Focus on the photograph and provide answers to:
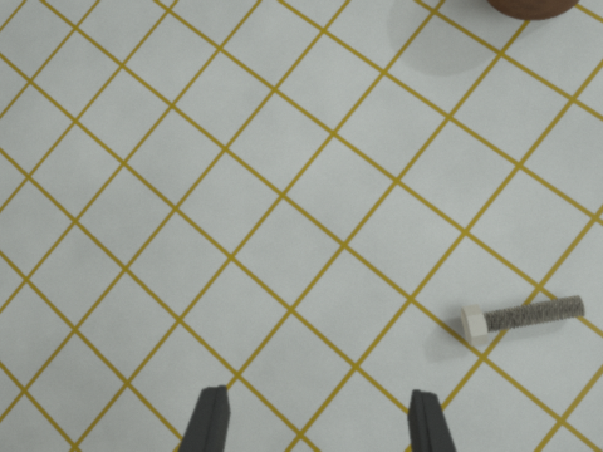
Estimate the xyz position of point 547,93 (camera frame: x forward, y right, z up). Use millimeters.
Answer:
(197, 97, 52)

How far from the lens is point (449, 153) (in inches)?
7.90

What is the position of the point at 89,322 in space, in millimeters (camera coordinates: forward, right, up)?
(219, -90, -41)

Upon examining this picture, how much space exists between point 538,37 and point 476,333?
0.398ft

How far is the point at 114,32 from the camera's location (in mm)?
241

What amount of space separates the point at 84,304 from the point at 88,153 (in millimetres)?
68

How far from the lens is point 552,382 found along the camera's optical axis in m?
0.180

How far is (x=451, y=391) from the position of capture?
0.186m

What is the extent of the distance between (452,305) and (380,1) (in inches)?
5.18

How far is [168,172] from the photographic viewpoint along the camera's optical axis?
224mm

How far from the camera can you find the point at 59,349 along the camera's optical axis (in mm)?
220

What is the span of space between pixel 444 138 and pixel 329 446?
0.418ft

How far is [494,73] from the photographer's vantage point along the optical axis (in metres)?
0.203

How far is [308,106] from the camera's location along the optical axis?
0.216 m

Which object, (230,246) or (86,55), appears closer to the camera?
(230,246)
